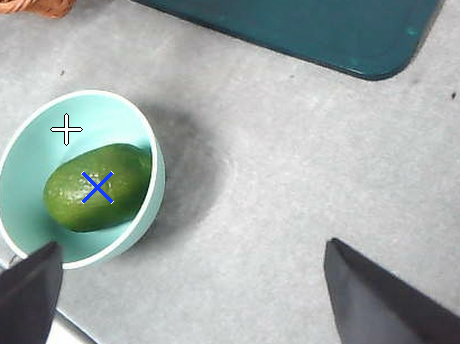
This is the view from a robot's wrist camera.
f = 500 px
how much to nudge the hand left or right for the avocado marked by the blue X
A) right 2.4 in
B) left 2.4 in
B)
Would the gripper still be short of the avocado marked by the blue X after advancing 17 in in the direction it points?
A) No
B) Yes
A)
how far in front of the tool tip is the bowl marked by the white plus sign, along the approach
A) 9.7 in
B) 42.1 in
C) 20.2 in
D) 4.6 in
A)
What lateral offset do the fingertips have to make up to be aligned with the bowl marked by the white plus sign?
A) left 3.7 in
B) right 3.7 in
A)
